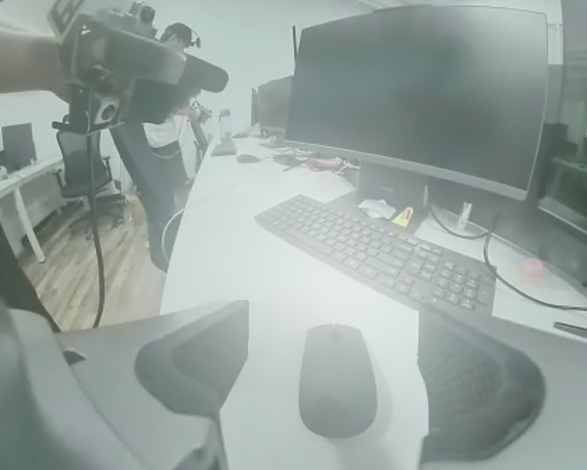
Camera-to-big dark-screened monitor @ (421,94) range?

10.5 inches

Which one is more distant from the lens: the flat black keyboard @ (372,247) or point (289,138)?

Point (289,138)

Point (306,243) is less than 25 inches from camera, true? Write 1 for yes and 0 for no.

1

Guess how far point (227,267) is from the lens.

12.6 inches

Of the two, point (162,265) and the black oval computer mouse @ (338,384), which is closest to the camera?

The black oval computer mouse @ (338,384)

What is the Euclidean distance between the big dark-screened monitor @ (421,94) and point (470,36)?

5.4 inches

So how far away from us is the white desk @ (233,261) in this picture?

13.0 inches

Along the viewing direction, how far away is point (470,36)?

6.7 inches

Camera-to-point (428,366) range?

2.7 inches

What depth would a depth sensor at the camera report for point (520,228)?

10.6 inches

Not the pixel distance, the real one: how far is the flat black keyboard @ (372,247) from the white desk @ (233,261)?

8.6 inches

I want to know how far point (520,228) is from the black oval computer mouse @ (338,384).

17.2 inches

